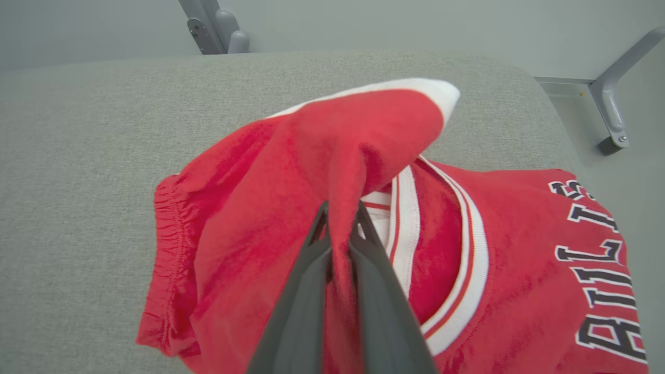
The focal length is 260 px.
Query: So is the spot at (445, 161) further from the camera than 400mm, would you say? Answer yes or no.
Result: No
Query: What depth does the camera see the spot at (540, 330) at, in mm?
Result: Around 153mm
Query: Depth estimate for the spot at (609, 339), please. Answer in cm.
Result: Around 15.6cm
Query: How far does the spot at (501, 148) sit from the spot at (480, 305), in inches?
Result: Around 5.9in
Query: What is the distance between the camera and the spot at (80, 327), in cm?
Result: Around 17.1cm
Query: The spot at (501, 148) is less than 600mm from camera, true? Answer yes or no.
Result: Yes
